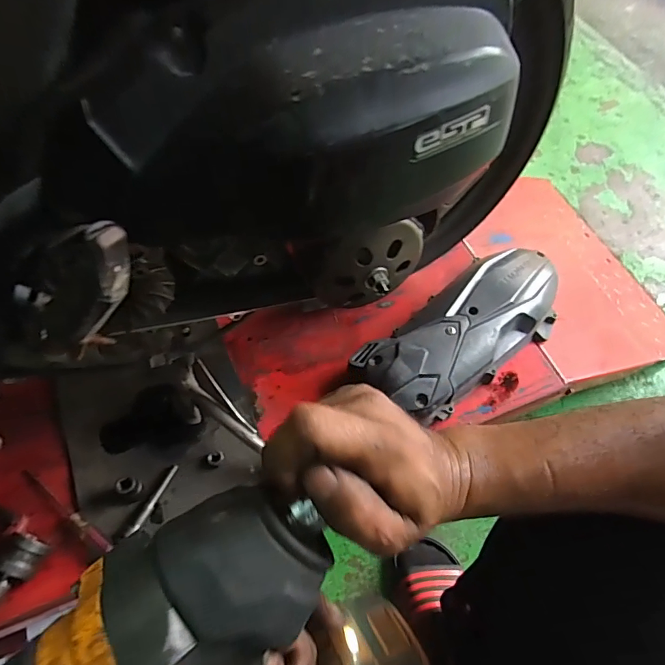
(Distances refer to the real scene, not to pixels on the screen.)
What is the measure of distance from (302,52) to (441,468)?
26.2cm

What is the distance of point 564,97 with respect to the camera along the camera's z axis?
1.436m

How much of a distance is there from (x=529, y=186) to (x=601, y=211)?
0.197 metres

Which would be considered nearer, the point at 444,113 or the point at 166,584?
the point at 166,584

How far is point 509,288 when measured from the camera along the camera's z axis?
0.731 metres

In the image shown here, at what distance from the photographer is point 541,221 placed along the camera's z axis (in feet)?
3.517

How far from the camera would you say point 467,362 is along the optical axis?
2.182 feet

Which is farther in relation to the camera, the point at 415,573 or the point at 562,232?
the point at 562,232

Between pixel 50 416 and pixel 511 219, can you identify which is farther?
pixel 511 219

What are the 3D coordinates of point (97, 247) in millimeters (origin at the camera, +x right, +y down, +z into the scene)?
(-127, -43, 267)

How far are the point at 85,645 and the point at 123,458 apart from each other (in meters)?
0.556

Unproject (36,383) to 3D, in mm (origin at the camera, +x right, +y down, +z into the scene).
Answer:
(-432, 84, 694)

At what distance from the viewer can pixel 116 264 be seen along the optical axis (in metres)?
0.281

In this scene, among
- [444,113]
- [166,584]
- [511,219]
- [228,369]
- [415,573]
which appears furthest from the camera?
[511,219]

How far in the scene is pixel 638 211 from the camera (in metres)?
1.151

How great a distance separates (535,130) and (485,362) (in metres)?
0.324

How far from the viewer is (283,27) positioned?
0.309 meters

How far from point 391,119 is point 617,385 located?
81.8 centimetres

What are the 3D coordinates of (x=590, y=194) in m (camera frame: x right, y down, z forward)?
(0.684, -0.349, 1.195)

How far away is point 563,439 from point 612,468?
30 mm

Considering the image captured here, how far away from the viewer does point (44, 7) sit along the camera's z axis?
23.1 cm

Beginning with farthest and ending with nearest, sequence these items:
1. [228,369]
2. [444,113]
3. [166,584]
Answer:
[228,369], [444,113], [166,584]

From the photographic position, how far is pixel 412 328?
70.2cm
